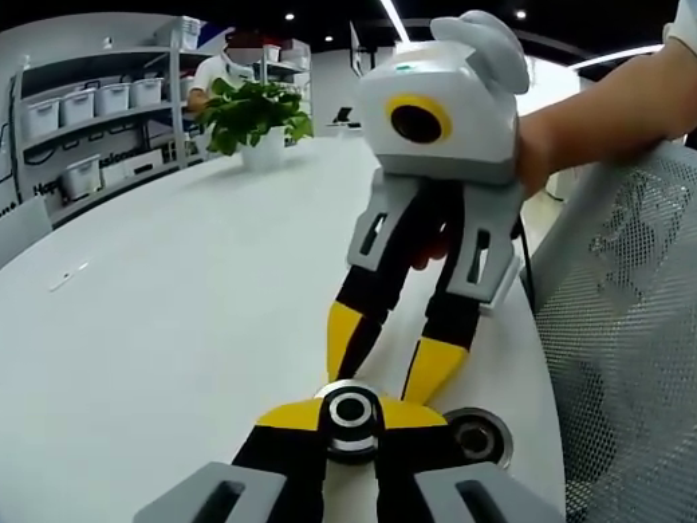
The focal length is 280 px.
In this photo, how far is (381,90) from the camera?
0.334 ft

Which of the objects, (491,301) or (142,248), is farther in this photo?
(142,248)

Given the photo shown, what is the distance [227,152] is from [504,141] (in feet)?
2.670

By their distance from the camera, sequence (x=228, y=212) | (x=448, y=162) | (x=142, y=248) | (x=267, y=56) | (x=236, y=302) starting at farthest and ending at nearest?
(x=267, y=56), (x=228, y=212), (x=142, y=248), (x=236, y=302), (x=448, y=162)

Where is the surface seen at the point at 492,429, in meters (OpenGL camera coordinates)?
(0.065, -0.077, -0.100)

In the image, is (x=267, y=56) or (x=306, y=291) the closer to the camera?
(x=306, y=291)

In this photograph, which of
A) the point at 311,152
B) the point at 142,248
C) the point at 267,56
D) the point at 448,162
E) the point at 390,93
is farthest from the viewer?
the point at 267,56

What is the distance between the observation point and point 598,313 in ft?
0.476

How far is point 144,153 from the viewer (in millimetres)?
1909

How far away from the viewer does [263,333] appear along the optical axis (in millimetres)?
193

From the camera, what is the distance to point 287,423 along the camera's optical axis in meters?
0.083

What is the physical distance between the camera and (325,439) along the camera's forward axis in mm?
80

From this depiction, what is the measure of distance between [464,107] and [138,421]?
0.235 meters

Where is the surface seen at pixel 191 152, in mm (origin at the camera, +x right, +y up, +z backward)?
(-1484, 1032, -2230)

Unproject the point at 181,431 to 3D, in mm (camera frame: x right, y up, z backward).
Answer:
(-95, -94, -118)

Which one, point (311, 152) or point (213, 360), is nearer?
point (213, 360)

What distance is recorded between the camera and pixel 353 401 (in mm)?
118

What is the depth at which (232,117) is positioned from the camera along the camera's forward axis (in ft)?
2.222

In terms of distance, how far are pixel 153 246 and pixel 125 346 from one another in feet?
0.730

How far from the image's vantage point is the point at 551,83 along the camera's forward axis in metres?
3.634

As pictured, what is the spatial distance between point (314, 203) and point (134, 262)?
295 mm

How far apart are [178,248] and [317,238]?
0.621 ft

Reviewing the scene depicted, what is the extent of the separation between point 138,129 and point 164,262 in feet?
9.214
